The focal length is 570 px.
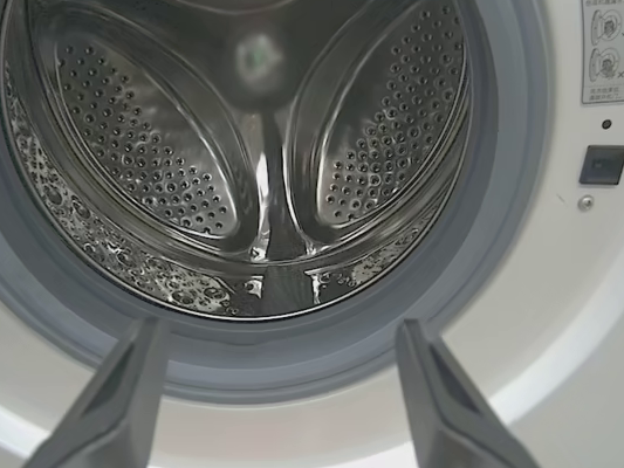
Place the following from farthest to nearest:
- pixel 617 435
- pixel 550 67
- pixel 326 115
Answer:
pixel 326 115
pixel 617 435
pixel 550 67

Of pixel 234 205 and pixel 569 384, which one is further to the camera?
pixel 234 205

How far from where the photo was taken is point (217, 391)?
38.1 cm

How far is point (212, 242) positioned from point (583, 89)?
1.669 ft

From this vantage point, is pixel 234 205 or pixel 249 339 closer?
pixel 249 339

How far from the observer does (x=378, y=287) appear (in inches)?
14.43

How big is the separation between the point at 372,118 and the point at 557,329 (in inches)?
15.40

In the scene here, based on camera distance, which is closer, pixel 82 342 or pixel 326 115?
pixel 82 342

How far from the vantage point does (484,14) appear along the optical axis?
0.933 feet

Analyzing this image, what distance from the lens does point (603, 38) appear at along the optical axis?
0.957 feet

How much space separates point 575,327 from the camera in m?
0.35

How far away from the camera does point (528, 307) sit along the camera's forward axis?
34.8cm

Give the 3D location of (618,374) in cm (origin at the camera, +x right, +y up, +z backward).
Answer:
(19.6, -9.1, -36.5)

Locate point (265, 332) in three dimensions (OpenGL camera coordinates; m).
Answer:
(-0.031, -0.066, -0.374)

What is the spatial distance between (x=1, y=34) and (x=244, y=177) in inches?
15.13

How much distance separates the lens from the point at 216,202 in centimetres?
71.0

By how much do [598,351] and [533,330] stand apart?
46mm

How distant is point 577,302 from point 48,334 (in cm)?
32.4

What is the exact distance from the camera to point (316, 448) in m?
0.39

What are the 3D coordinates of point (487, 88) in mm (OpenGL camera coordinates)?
(91, 75, -306)

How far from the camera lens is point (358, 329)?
369 millimetres

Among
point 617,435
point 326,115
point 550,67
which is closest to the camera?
point 550,67

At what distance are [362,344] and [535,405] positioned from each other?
4.71 inches
